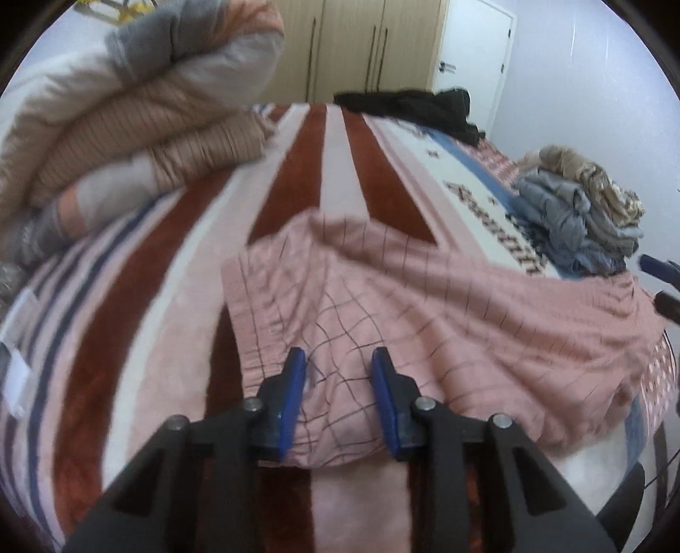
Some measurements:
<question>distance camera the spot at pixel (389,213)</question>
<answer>32.1 centimeters or so.</answer>
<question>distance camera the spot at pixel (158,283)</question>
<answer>21.0 centimeters or so.</answer>
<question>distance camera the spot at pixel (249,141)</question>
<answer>38.9 centimeters or so.</answer>
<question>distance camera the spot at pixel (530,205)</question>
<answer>36.0 centimeters or so.</answer>
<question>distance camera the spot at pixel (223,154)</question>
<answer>37.2 centimeters or so.</answer>
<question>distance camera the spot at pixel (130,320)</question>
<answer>17.8 centimeters or so.</answer>
